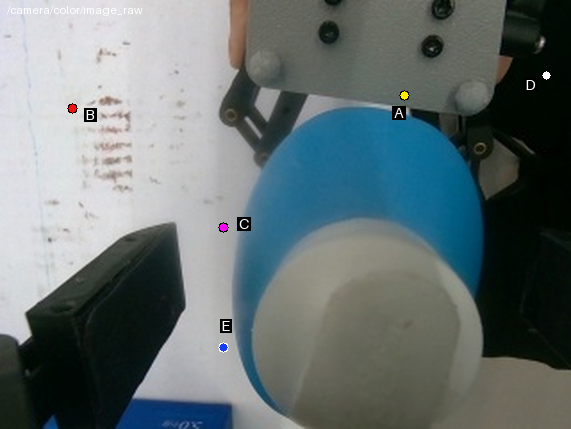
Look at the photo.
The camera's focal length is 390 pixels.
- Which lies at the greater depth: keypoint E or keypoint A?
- keypoint E
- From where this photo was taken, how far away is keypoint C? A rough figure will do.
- around 41cm
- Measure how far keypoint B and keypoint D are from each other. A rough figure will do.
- around 51cm
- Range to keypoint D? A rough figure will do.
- around 42cm
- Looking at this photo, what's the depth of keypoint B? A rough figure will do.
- around 39cm
